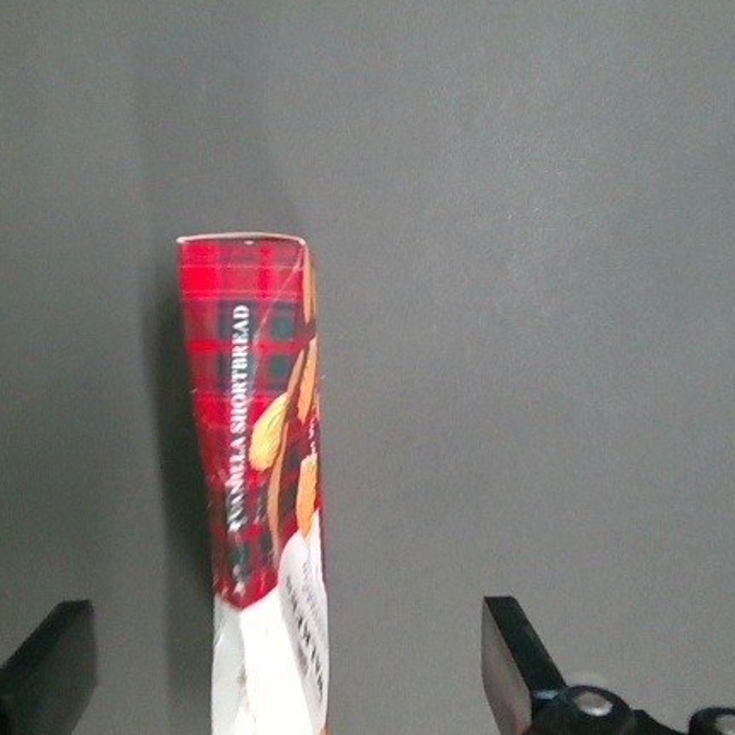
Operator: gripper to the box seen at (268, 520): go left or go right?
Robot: Left, judging by the image.
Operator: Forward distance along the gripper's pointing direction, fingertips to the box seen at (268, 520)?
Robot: The box seen at (268, 520) is 7.5 centimetres ahead.
